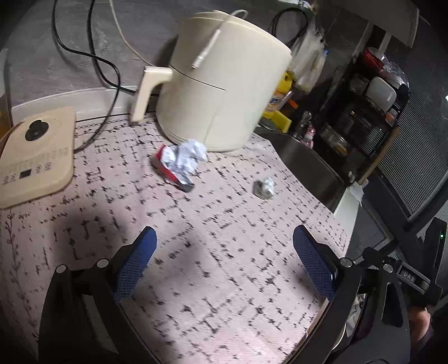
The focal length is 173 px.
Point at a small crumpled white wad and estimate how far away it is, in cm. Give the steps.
Position in the image: (264, 188)
Edge pixels: (263, 179), (264, 199)
Apparent size = √((264 - 263)² + (199 - 179)²) = 20 px
Actual size ≈ 3.9 cm
Distance from the camera = focal length × actual size / apparent size = 173 × 3.9 / 20 = 33.7 cm
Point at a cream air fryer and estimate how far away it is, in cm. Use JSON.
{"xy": [224, 84], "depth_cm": 23.7}
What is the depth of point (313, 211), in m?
0.340
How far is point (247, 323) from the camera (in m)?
0.147
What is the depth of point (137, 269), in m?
0.077
